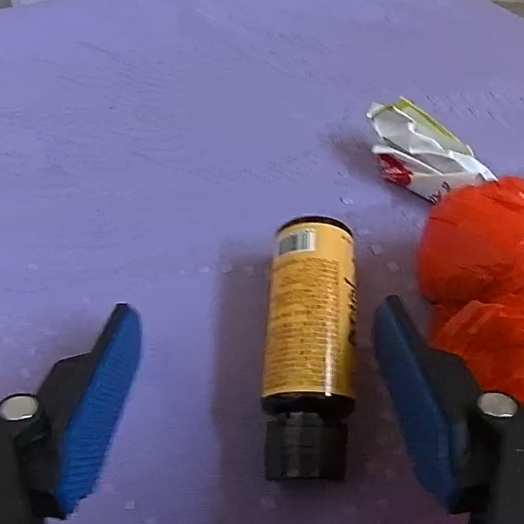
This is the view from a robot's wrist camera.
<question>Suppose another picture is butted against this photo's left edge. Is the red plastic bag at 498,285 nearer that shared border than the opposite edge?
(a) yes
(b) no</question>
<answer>b</answer>
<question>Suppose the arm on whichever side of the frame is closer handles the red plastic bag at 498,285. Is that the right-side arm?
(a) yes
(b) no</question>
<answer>a</answer>
